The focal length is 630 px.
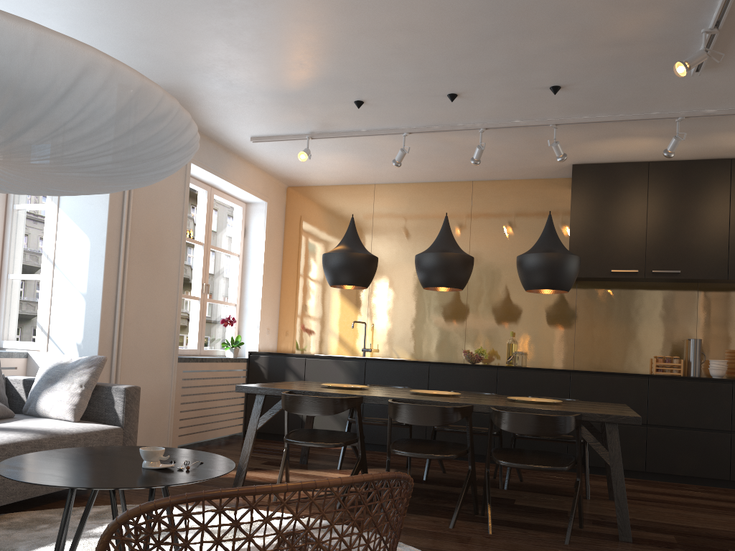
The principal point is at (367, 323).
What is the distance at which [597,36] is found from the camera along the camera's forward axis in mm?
3570

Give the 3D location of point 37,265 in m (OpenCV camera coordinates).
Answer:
(-27.46, -4.78, 52.85)

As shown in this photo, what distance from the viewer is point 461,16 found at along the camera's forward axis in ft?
11.3

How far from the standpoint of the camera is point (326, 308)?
7049mm

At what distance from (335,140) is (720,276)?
3.52 m

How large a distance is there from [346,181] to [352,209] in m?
0.31

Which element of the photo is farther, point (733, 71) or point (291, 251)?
point (291, 251)

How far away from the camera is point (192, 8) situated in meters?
3.50

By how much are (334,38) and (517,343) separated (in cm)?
366

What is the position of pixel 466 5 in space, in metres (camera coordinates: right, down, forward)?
(0.52, -1.67, 3.32)

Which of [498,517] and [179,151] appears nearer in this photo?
[179,151]

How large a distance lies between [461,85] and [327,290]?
3.21 m

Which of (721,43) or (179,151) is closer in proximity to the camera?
(179,151)

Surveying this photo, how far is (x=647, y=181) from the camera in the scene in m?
5.66

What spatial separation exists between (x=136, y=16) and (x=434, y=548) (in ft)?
11.0

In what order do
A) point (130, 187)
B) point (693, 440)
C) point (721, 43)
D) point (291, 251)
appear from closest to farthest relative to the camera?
point (130, 187) → point (721, 43) → point (693, 440) → point (291, 251)

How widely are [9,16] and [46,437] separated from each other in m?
2.55

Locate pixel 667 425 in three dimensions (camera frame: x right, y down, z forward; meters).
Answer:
(2.50, 0.85, 5.28)

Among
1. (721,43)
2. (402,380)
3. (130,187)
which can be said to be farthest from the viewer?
(402,380)

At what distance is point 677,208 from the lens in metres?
5.57

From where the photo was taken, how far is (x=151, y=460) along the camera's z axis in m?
2.36

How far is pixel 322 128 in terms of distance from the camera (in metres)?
5.29

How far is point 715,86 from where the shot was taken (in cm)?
411
